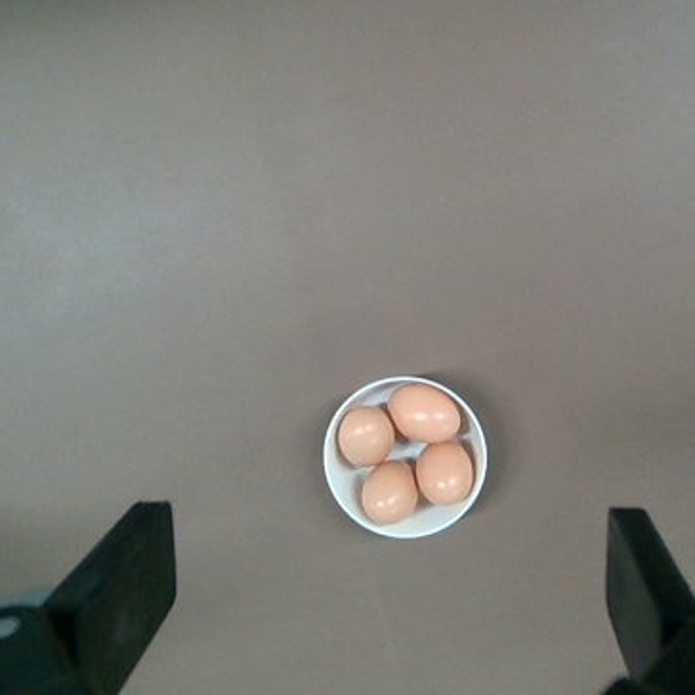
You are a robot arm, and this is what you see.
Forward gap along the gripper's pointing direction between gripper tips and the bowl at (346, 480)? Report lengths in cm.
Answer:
That'd be 37.6cm.
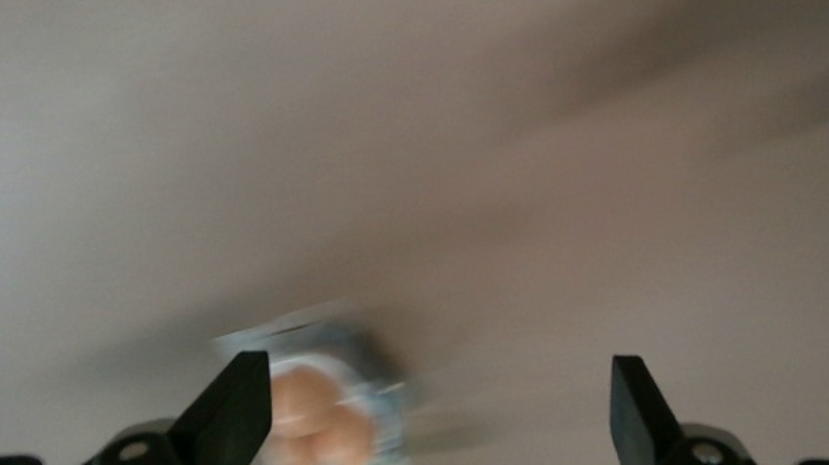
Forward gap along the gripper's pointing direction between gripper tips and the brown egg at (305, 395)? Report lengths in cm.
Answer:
That'd be 19.4cm.
